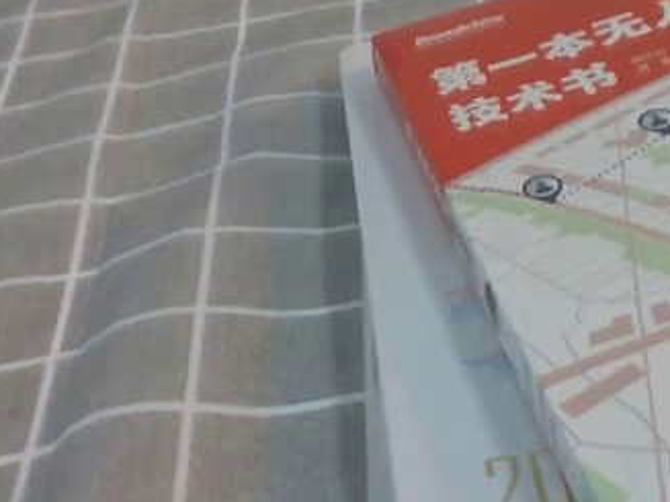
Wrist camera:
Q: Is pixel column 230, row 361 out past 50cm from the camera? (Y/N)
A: N
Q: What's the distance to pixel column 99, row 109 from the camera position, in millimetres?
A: Approximately 493mm
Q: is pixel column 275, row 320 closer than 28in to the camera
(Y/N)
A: Y
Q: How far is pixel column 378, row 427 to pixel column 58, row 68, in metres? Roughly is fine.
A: Approximately 0.28m
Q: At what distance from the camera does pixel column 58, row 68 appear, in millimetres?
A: Approximately 531mm
